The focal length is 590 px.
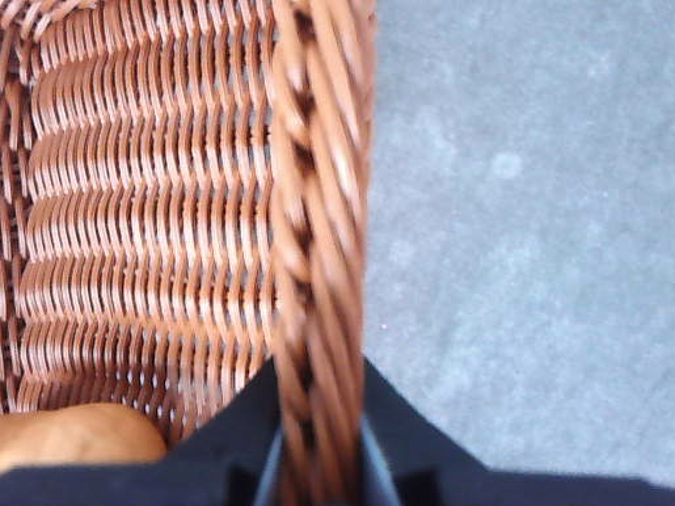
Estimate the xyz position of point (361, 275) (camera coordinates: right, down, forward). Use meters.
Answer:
(0.004, 0.004, 0.094)

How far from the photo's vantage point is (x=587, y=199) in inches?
8.81

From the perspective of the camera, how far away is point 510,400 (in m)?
0.238

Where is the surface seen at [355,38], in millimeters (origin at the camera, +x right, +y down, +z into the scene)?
(3, -33, 91)

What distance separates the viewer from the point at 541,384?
0.767 feet

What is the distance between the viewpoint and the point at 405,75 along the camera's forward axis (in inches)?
9.72

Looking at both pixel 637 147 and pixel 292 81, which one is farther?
pixel 637 147

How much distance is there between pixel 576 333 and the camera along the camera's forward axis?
0.748 ft

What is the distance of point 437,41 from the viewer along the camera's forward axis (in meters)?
0.241

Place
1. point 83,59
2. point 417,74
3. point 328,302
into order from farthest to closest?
point 417,74 > point 83,59 > point 328,302

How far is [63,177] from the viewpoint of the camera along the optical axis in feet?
0.735

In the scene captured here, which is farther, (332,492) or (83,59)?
(83,59)

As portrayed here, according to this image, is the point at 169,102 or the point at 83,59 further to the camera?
the point at 83,59

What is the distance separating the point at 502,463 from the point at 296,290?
18.1cm

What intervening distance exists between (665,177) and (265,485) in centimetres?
19.5

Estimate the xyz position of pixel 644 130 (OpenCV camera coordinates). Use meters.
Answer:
(0.111, -0.044, 0.216)

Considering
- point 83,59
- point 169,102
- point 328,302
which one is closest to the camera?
point 328,302

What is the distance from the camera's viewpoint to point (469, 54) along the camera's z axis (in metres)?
0.237

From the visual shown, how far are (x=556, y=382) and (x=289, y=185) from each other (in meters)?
0.176

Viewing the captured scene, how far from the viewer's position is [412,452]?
0.084 meters

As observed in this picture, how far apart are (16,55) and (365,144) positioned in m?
0.208

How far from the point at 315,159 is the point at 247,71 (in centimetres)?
11.0

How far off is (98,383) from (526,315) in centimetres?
16.2
